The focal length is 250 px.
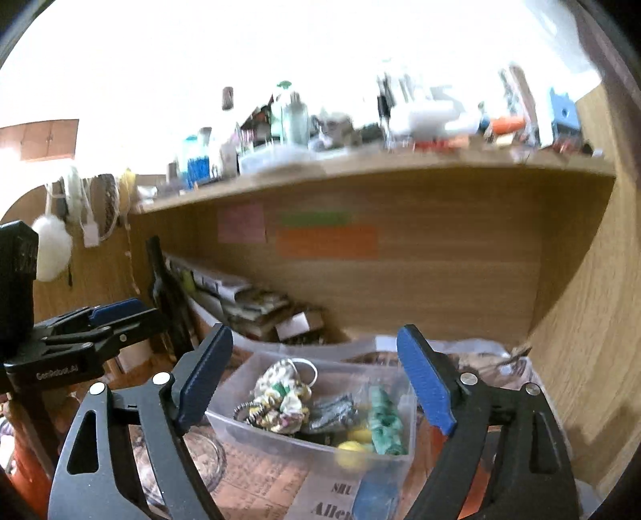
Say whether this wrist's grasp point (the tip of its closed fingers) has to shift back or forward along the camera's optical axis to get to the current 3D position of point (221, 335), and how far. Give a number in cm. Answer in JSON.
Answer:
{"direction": "back", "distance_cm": 2.9}

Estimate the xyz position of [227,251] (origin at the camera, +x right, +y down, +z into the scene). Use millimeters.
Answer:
(-213, -35, 581)

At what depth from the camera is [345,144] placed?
0.201m

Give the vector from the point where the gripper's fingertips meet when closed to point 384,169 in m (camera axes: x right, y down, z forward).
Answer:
(0.059, -0.118, 0.064)

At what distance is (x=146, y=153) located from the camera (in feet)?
1.943

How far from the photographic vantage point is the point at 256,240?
534 mm

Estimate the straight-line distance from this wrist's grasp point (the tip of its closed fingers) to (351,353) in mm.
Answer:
336

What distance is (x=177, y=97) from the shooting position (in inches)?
22.32

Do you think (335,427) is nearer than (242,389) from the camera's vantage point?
Yes

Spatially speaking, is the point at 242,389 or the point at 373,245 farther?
the point at 373,245

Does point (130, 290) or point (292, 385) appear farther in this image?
point (130, 290)

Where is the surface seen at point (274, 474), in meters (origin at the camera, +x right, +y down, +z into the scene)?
(-0.048, 0.251, 0.216)

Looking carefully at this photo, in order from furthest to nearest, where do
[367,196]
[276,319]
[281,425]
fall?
1. [276,319]
2. [367,196]
3. [281,425]

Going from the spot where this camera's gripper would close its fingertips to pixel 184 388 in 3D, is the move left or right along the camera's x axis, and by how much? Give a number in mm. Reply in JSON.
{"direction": "left", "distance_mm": 44}

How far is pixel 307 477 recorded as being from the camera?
210mm

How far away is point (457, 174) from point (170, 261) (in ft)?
1.794

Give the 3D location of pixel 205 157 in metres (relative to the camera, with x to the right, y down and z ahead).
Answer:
(-0.167, -0.167, 0.327)

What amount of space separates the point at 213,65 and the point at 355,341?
0.810 m

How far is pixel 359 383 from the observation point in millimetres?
390

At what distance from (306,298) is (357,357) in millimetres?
163

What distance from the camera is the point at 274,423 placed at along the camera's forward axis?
0.786 feet

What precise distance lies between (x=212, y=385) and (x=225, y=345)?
0.072ft

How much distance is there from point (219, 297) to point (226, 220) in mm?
206

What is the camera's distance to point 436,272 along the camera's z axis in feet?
1.286

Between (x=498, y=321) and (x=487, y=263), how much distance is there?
0.114 meters

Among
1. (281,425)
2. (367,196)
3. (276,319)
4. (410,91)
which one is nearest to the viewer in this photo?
(281,425)

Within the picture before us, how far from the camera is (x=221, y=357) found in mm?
95
